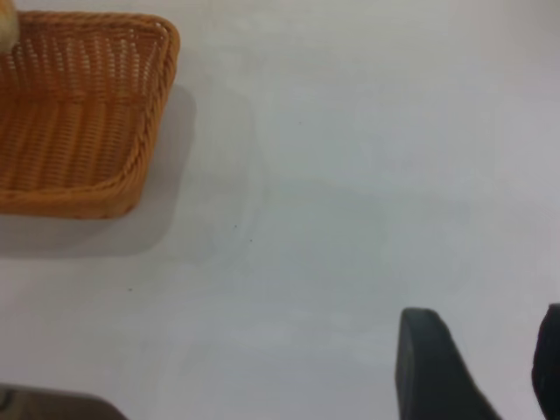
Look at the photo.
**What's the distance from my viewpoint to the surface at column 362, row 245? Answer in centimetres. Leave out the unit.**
47.1

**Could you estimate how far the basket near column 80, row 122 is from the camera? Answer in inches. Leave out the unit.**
20.4

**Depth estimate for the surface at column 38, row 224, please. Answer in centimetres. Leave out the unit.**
47.4

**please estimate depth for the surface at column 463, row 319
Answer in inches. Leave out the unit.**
17.2

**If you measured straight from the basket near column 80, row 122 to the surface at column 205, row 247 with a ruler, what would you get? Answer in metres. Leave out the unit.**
0.181

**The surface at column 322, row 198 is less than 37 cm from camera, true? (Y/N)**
N

